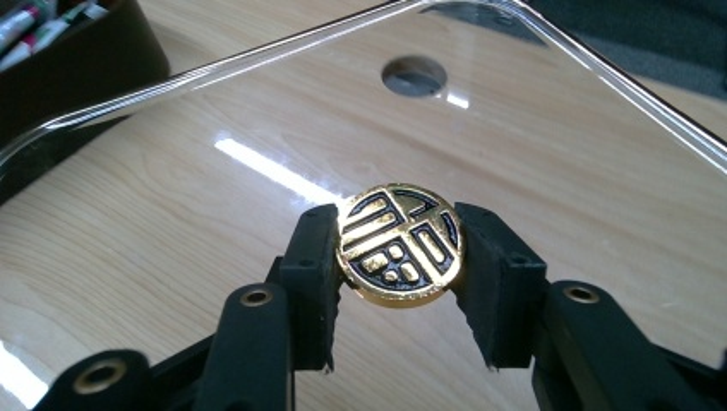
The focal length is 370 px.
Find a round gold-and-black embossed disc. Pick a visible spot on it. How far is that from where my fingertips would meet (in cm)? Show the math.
Where the fingertips would meet: at (392, 227), depth ≈ 11.2 cm
Round gold-and-black embossed disc: at (400, 252), depth ≈ 8.2 cm
Forward = object depth − fingertip depth = 8.2 − 11.2 = -3.0 cm
Right of the fingertips ≈ -0.1 cm
Down from the fingertips ≈ 0.4 cm
Total distance = √(forward² + right² + down²) = √((-3.0)² + (-0.1)² + 0.4²) = 3.0 cm
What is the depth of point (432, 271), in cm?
7.9
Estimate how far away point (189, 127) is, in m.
0.260
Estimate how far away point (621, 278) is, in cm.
19.6
